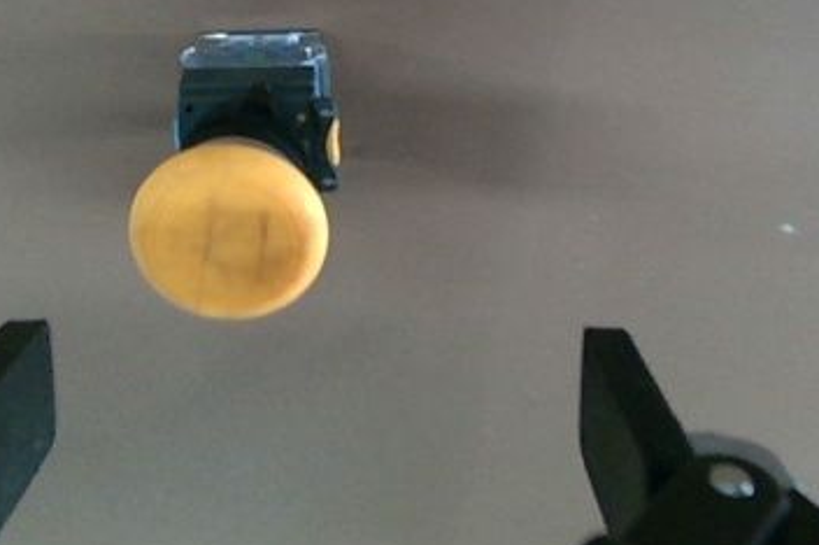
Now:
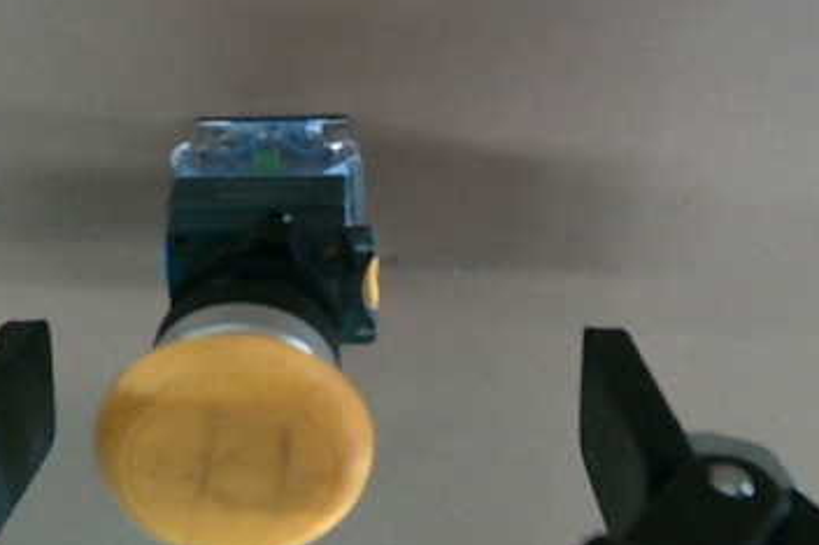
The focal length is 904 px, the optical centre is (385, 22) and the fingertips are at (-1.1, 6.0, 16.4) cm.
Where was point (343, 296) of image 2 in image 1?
[312, 153]
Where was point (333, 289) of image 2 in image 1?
[305, 146]
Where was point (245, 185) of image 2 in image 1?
[237, 72]
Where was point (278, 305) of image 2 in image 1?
[261, 138]
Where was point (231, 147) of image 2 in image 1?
[227, 51]
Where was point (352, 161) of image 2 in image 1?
[321, 58]
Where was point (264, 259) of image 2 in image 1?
[251, 115]
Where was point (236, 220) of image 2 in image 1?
[230, 94]
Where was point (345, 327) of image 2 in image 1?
[314, 174]
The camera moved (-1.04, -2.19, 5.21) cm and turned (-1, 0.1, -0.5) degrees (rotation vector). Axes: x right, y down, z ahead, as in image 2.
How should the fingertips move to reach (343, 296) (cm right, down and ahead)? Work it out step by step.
In image 1: (312, 153)
Lens distortion: small
With the camera's turn undone = (312, 153) rotated by (1, -0.1, 0.5) degrees = (310, 136)
Parallax in y = 136 - 296 = -160 px
Pixels from centre = 136 - 22 = 114 px
Depth = (focal length * move down - pixels from centre * move ahead) / parallax = (904 * (-2.19) - 114 * 5.21) / (-160) = (-1979.76 - 593.94) / (-160) = -2573.7 / (-160) = 16.1 cm
Right of the camera = (x - centre x) * depth / focal length = (343 - 385) * 16.1 / 904 = -0.7 cm
Down from the camera = (y - centre y) * depth / focal length = (296 - 22) * 16.1 / 904 = 4.9 cm
Offset = (right, down, depth) - fingertips = (-0.7, 4.9, 16.1) - (-1.1, 6.0, 16.4) = (0.4, -1.1, -0.3) cm
If I closed now, would that point be between the fingertips? maybe
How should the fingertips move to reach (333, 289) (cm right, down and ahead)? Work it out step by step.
In image 1: (305, 146)
Lens distortion: small
With the camera's turn undone = (305, 146) rotated by (1, -0.1, 0.5) degrees = (303, 129)
Parallax in y = 129 - 289 = -160 px
Pixels from centre = 129 - 22 = 107 px
Depth = (focal length * move down - pixels from centre * move ahead) / parallax = (904 * (-2.19) - 107 * 5.21) / (-160) = (-1979.76 - 557.47) / (-160) = -2537.23 / (-160) = 15.9 cm
Right of the camera = (x - centre x) * depth / focal length = (333 - 385) * 15.9 / 904 = -0.9 cm
Down from the camera = (y - centre y) * depth / focal length = (289 - 22) * 15.9 / 904 = 4.7 cm
Offset = (right, down, depth) - fingertips = (-0.9, 4.7, 15.9) - (-1.1, 6.0, 16.4) = (0.2, -1.3, -0.5) cm
If I closed now, would that point be between the fingertips? maybe
